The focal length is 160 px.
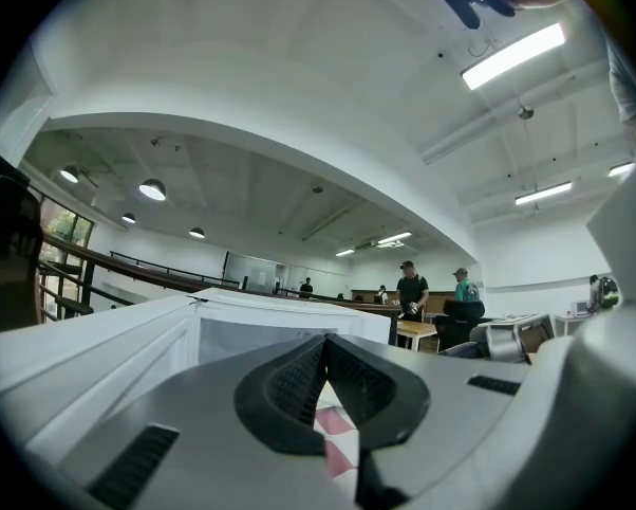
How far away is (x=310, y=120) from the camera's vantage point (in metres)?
1.338

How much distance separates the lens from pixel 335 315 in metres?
0.338

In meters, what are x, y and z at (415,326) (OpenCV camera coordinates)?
(1.235, 0.913, 1.738)

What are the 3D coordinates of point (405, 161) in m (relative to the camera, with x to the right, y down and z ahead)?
(1.285, -1.387, 1.975)

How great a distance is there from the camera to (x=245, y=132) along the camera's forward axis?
1026mm

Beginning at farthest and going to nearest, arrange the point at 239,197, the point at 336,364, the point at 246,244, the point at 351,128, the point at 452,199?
the point at 246,244 > the point at 239,197 > the point at 452,199 > the point at 351,128 > the point at 336,364

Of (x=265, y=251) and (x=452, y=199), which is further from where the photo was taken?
(x=265, y=251)

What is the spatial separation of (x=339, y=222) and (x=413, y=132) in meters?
2.880

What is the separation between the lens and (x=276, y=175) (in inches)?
118.41

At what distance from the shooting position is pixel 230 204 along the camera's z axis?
408.5 cm

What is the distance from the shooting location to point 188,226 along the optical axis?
4200mm

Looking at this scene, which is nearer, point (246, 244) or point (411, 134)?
point (411, 134)

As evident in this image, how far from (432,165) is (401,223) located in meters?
1.916

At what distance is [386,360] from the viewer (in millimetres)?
66

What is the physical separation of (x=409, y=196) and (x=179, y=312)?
90.92 inches

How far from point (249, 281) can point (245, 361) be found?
5435mm

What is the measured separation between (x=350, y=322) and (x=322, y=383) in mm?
278

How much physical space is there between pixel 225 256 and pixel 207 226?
1.112 m

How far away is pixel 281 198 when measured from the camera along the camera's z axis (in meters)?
3.717

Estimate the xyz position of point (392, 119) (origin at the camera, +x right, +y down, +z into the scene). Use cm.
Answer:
(112.7, -207.9, 184.8)

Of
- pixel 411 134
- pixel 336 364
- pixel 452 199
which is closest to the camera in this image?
pixel 336 364

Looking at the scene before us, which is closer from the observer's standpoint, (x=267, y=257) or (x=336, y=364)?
(x=336, y=364)

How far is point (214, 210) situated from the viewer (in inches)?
171.34
